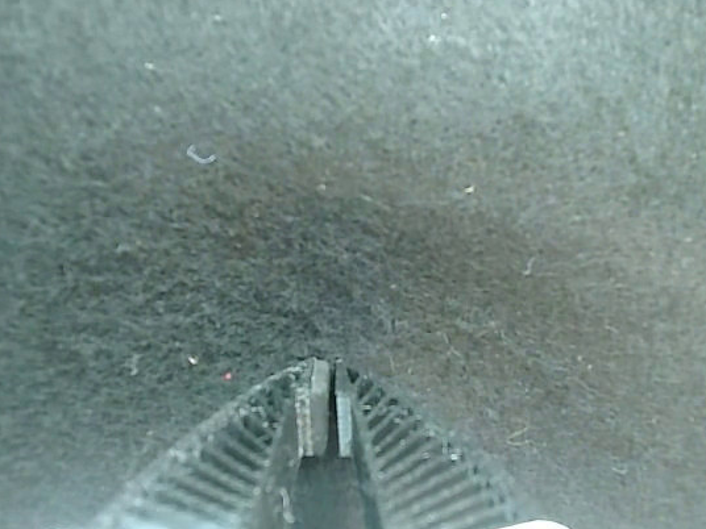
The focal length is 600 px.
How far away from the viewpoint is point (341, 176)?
0.129 meters

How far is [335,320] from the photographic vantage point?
13.4cm

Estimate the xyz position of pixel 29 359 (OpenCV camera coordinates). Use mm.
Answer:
(-68, 20, 127)

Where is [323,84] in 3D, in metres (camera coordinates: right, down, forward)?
(-0.006, -0.038, 0.126)

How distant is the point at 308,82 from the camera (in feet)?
0.413

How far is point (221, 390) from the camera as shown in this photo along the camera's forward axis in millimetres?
132

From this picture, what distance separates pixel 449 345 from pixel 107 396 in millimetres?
77

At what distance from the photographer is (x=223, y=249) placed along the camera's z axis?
0.129 metres

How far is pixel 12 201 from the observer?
123 millimetres

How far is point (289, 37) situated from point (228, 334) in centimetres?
6.4

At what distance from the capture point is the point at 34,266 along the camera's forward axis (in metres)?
0.125

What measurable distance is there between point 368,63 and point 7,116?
0.074m

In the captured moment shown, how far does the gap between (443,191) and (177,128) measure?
5.8 centimetres

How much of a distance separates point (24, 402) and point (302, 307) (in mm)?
62

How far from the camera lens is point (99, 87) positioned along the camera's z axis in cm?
12.3

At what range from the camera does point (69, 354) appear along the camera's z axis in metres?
0.128

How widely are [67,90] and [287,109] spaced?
0.146ft

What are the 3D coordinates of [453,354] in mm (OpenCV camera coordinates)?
(23, 21, 138)
